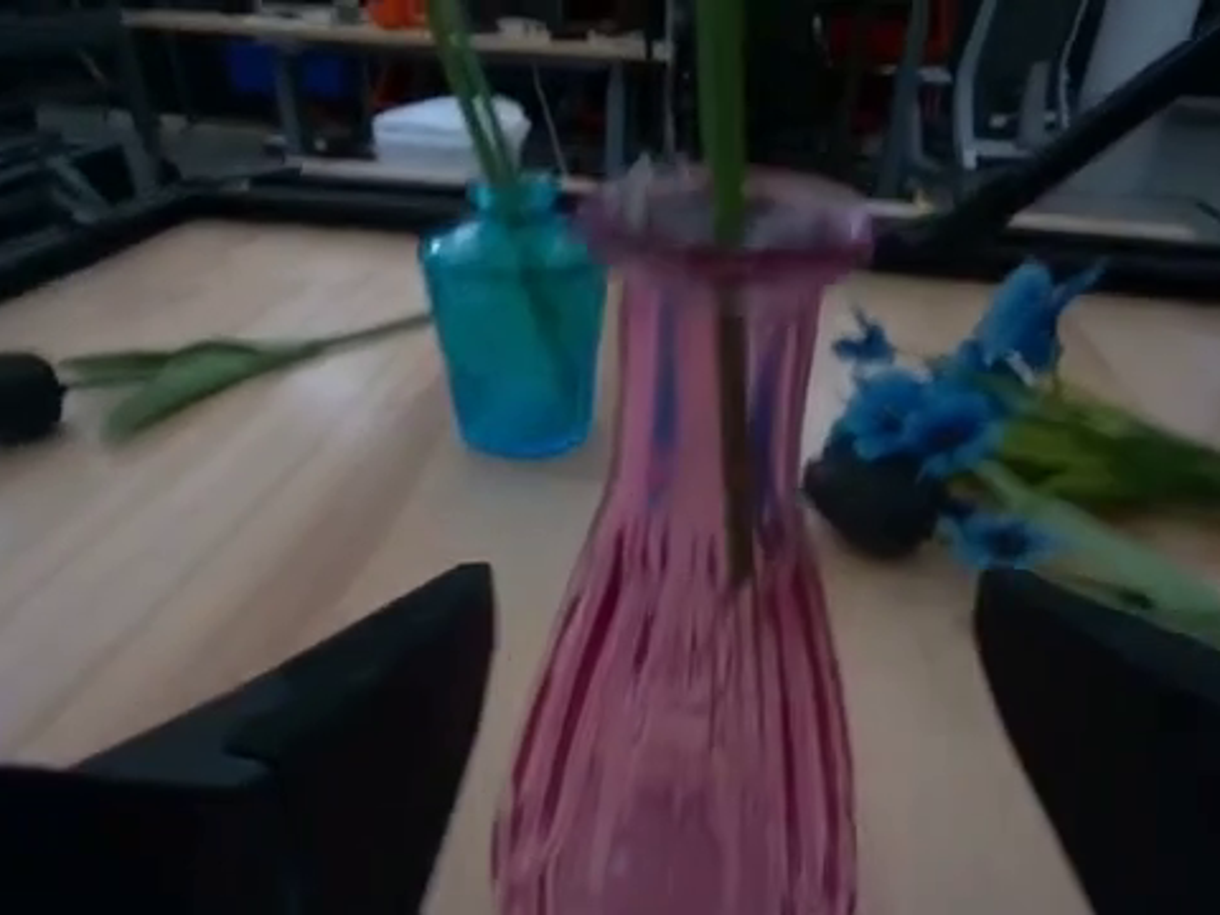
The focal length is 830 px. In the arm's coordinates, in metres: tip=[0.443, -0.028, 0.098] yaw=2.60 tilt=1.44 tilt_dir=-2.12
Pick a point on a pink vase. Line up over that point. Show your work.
Pink vase: pixel (677, 814)
Spot straight below the gripper: (748, 618)
Offset right in the picture ≈ -0.008 m
Offset up in the picture ≈ -0.005 m
Picture right, in the arm's axes = (cos(yaw), sin(yaw)) = (cos(2.60), sin(2.60)) = (-0.857, 0.516)
Picture up, in the arm's axes = (-sin(yaw), cos(yaw)) = (-0.516, -0.857)
Move = offset right * picture right + offset up * picture up = -0.008 * (-0.857, 0.516) + (-0.005) * (-0.516, -0.857) = (0.009, 0.000) m
Target = tip + move = (0.443, -0.028) + (0.009, 0.000) = (0.452, -0.028) m
Length of the move = sqrt(0.009^2 + 0.000^2) = 0.009 m
Lined up before the move (within 0.02 m)? 0.009 < 0.02, so yes
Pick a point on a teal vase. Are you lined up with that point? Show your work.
Teal vase: pixel (512, 270)
Spot straight below the gripper: (748, 618)
Offset right in the picture ≈ -0.066 m
Offset up in the picture ≈ 0.194 m
Picture right, in the arm's axes = (cos(yaw), sin(yaw)) = (cos(2.60), sin(2.60)) = (-0.857, 0.516)
Picture up, in the arm's axes = (-sin(yaw), cos(yaw)) = (-0.516, -0.857)
Move = offset right * picture right + offset up * picture up = -0.066 * (-0.857, 0.516) + 0.194 * (-0.516, -0.857) = (-0.044, -0.200) m
Target = tip + move = (0.443, -0.028) + (-0.044, -0.200) = (0.399, -0.228) m
Length of the move = sqrt((-0.044)^2 + (-0.200)^2) = 0.205 m
Lined up (within 0.02 m)? 0.205 >= 0.02, so no
